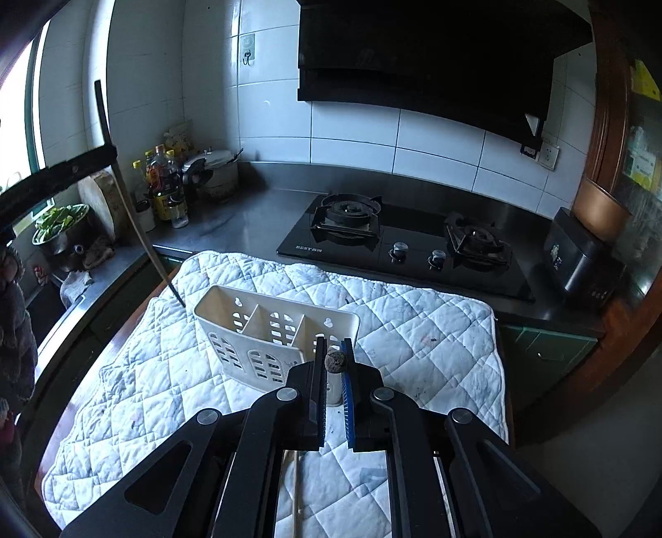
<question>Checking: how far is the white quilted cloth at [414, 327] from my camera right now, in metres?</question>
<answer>0.454 metres</answer>
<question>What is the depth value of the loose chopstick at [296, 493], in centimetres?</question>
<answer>23.6 centimetres</answer>
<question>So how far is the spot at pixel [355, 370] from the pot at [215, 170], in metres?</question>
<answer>0.973 metres</answer>
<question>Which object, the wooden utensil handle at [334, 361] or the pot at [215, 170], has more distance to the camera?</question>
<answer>the pot</answer>
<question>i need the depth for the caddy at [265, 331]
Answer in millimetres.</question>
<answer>339 millimetres</answer>
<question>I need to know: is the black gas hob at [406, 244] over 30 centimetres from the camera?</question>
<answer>yes</answer>
